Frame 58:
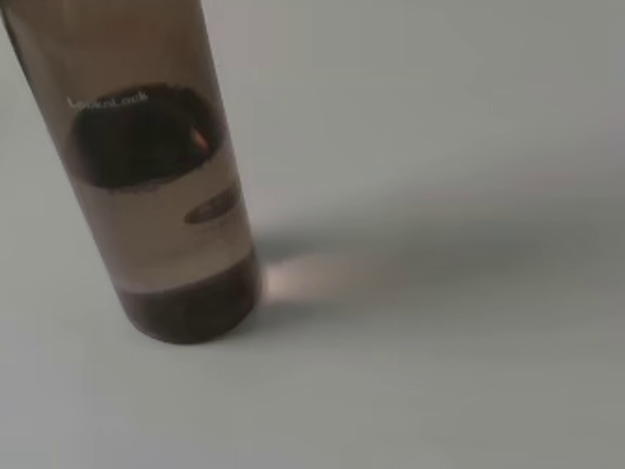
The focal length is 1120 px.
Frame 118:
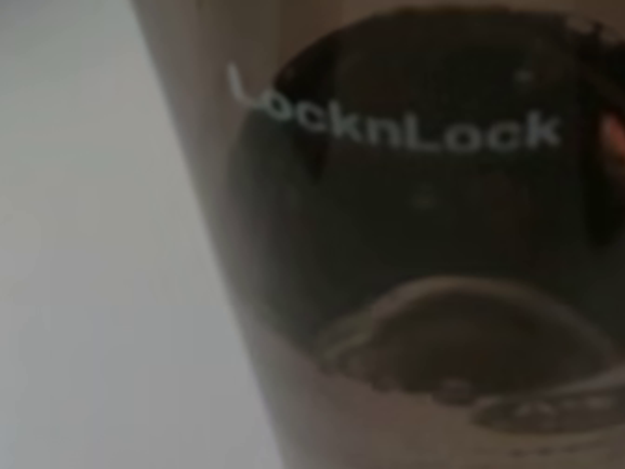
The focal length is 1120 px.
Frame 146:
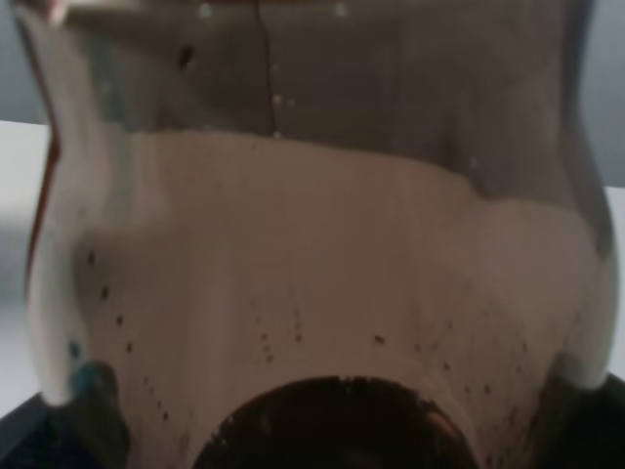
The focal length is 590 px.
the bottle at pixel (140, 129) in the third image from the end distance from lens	40.0 cm
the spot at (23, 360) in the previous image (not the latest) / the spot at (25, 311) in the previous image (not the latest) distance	1.3 cm
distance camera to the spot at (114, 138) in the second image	28.2 cm
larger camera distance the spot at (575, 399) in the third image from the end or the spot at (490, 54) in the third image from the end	the spot at (490, 54) in the third image from the end
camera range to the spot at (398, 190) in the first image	52.9 cm
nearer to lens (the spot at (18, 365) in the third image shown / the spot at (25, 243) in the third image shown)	the spot at (18, 365) in the third image shown
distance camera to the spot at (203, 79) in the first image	40.8 cm
